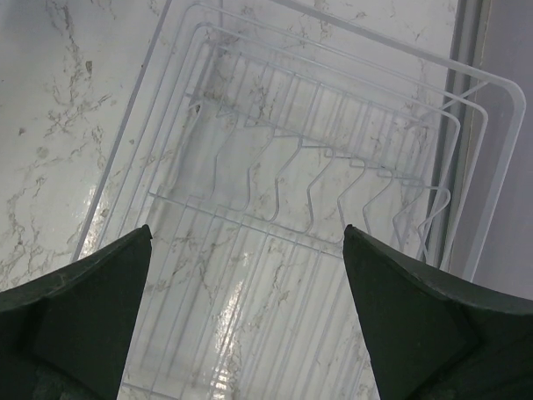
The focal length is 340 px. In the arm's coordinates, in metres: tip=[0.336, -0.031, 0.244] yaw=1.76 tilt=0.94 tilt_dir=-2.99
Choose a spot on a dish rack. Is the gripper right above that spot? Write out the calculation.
Dish rack: at (268, 136)
Going straight down, the gripper lands at: (236, 224)
Offset right in the picture ≈ 0.035 m
Offset up in the picture ≈ 0.097 m
Picture right, in the arm's axes = (cos(yaw), sin(yaw)) = (cos(1.76), sin(1.76)) = (-0.188, 0.982)
Picture up, in the arm's axes = (-sin(yaw), cos(yaw)) = (-0.982, -0.188)
Move = offset right * picture right + offset up * picture up = 0.035 * (-0.188, 0.982) + 0.097 * (-0.982, -0.188) = (-0.102, 0.016) m
New position = tip + move = (0.336, -0.031) + (-0.102, 0.016) = (0.234, -0.015) m
Length of the move = sqrt((-0.102)^2 + 0.016^2) = 0.103 m
Lined up (within 0.02 m)? 0.103 >= 0.02, so no
